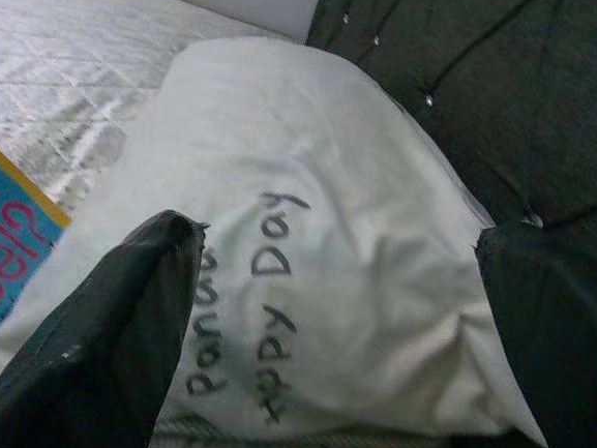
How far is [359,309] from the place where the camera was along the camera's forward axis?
251 mm

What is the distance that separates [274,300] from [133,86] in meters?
0.590

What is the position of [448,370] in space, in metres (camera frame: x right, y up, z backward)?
(0.093, -0.091, -0.261)

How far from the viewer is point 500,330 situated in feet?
0.303

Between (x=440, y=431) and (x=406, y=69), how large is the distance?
0.494m

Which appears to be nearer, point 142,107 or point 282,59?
point 282,59

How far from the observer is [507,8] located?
41.3 cm

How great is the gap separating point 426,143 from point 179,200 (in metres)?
0.242

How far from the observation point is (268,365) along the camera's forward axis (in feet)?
0.809

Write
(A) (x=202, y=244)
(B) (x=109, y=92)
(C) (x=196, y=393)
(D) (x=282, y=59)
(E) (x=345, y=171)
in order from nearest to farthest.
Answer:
(A) (x=202, y=244)
(C) (x=196, y=393)
(E) (x=345, y=171)
(D) (x=282, y=59)
(B) (x=109, y=92)

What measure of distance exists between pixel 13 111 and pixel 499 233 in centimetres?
59.3

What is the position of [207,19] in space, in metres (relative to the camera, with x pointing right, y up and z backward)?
(-0.271, 0.610, -1.254)

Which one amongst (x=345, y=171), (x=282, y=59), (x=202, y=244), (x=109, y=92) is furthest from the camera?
(x=109, y=92)

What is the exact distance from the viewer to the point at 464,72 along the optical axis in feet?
1.523

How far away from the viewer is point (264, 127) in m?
0.333

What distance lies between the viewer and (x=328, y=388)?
0.254m

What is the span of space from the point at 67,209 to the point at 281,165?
0.821ft

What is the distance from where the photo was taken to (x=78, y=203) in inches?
16.99

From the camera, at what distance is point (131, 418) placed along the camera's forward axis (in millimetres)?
67

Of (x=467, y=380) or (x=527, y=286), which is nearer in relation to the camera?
(x=527, y=286)

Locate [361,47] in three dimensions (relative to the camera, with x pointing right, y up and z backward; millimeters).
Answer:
(126, 352, -832)

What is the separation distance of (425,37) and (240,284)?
0.485 m

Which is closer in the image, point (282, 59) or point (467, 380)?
point (467, 380)
